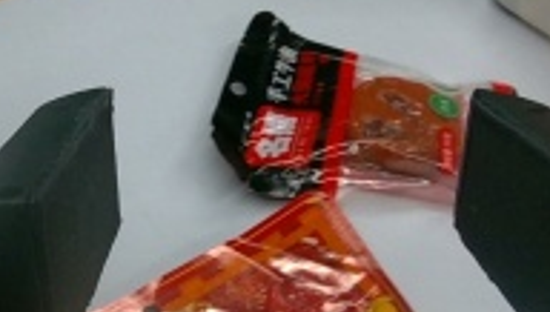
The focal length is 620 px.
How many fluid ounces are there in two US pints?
There are 32 US fluid ounces in two US pints.
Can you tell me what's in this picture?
Two dark gripper jaws frame a pale surface with a black-and-red food packet that has a clear window, and part of a shiny orange-red packet in front of it.
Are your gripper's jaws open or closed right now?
They are open, with a wide gap between them.
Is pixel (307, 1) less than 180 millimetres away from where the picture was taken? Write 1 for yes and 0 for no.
0
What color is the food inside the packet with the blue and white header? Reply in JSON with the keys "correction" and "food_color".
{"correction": "The packet's header is black and red, not blue and white.", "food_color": "reddish brown"}
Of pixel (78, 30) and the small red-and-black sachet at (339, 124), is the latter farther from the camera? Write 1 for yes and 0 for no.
0
